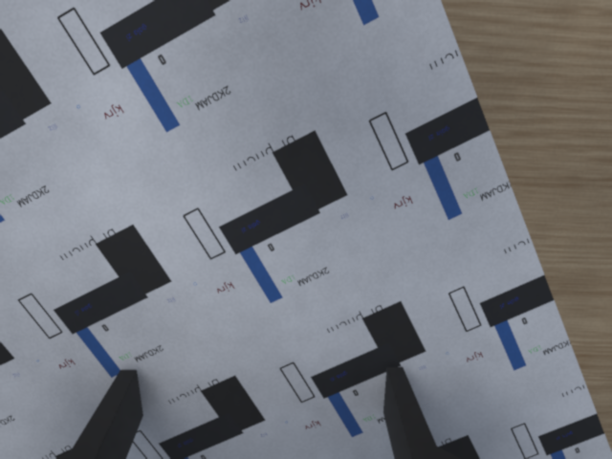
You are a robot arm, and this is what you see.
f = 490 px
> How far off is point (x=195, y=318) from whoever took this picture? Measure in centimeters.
In this image, the depth of point (x=195, y=318) is roughly 15.2 cm.
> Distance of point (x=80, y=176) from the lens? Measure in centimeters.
From where the picture was taken, point (x=80, y=176) is about 13.6 cm away.
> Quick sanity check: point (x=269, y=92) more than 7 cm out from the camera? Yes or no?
yes
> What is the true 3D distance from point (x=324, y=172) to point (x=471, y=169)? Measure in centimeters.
The distance separating point (x=324, y=172) and point (x=471, y=169) is roughly 4.1 cm.
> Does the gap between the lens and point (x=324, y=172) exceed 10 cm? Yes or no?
yes
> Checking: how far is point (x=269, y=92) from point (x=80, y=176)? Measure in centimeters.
As the crow flies, point (x=269, y=92) to point (x=80, y=176) is 5.7 cm.
